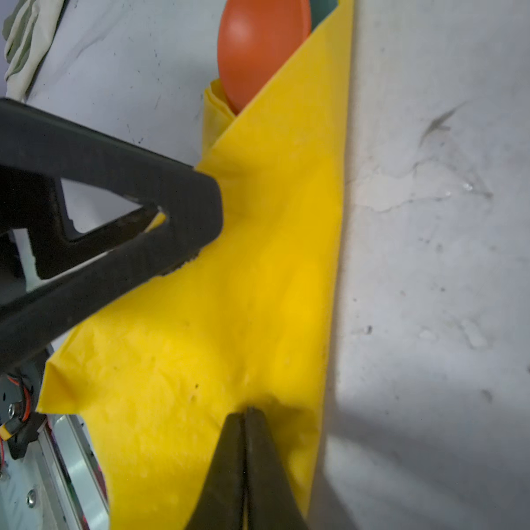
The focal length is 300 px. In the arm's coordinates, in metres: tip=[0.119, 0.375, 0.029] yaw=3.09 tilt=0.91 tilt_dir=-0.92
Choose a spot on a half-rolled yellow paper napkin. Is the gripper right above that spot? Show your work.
Half-rolled yellow paper napkin: at (213, 341)
Spot straight below the gripper: (260, 417)
Error right in the image: about -0.009 m
Error up in the image: about 0.025 m
Image right, in the arm's axes = (cos(yaw), sin(yaw)) = (cos(3.09), sin(3.09)) = (-0.999, 0.052)
Image up, in the arm's axes = (-sin(yaw), cos(yaw)) = (-0.052, -0.999)
Move = error right * image right + error up * image up = -0.009 * (-0.999, 0.052) + 0.025 * (-0.052, -0.999) = (0.008, -0.025) m
New position = tip + move = (0.119, 0.375) + (0.008, -0.025) = (0.127, 0.350) m
Distance to move = sqrt(0.008^2 + (-0.025)^2) = 0.026 m
Lined up (within 0.02 m)? 0.026 >= 0.02, so no
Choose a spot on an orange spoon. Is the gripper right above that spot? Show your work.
Orange spoon: at (266, 28)
Spot straight below the gripper: (260, 417)
Error right in the image: about 0.020 m
Error up in the image: about 0.118 m
Image right, in the arm's axes = (cos(yaw), sin(yaw)) = (cos(3.09), sin(3.09)) = (-0.999, 0.052)
Image up, in the arm's axes = (-sin(yaw), cos(yaw)) = (-0.052, -0.999)
Move = error right * image right + error up * image up = 0.020 * (-0.999, 0.052) + 0.118 * (-0.052, -0.999) = (-0.026, -0.117) m
New position = tip + move = (0.119, 0.375) + (-0.026, -0.117) = (0.093, 0.258) m
Distance to move = sqrt((-0.026)^2 + (-0.117)^2) = 0.120 m
Lined up (within 0.02 m)? 0.120 >= 0.02, so no
